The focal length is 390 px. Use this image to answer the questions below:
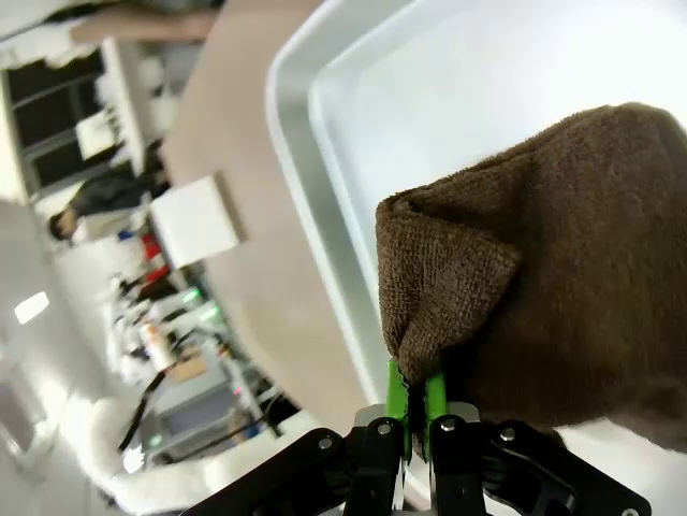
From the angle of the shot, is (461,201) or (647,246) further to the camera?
(461,201)

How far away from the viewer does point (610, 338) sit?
0.097m

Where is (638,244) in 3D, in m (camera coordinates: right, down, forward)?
(0.084, -0.007, 0.087)

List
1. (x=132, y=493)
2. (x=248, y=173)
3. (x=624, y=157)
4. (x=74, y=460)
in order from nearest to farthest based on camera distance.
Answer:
(x=624, y=157) < (x=248, y=173) < (x=132, y=493) < (x=74, y=460)

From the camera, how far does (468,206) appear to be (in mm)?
116

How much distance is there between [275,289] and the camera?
1.665ft

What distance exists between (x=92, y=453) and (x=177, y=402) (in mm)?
4788

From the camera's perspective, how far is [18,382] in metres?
2.410

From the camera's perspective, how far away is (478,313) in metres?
0.111

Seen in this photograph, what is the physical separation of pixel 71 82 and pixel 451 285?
232.81 inches

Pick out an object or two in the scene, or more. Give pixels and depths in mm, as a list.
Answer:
- tray (312, 183): 262 mm
- cloth (536, 280): 111 mm

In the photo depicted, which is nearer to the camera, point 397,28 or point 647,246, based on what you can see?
point 647,246

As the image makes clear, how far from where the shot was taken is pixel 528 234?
0.111 m

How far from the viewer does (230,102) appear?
0.375m

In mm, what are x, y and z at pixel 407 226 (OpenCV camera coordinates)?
(21, -13, 116)

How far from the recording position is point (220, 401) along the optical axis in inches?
201.98

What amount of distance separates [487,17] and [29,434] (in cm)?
349.3

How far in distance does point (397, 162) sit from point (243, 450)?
2.698 ft
